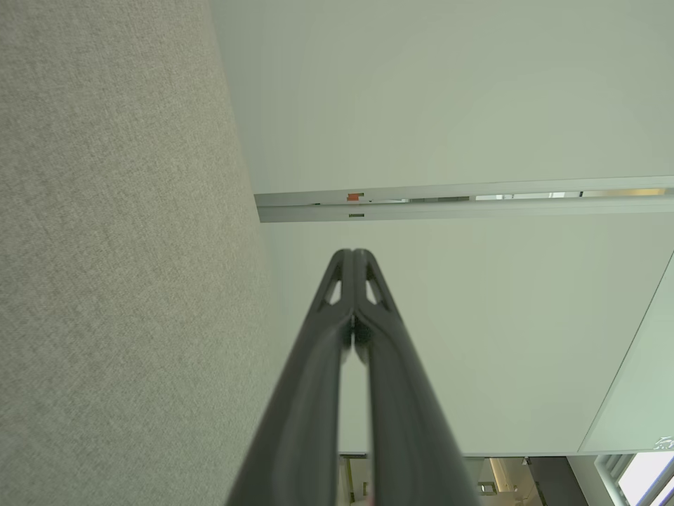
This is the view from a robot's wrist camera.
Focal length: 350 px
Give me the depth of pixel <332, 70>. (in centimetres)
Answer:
62.9 centimetres
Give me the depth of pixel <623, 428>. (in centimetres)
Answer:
109.2 centimetres
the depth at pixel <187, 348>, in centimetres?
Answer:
26.3 centimetres
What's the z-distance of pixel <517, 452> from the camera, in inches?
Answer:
46.8 inches
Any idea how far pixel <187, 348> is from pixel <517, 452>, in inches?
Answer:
52.8 inches
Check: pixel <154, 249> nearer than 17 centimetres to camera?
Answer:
no
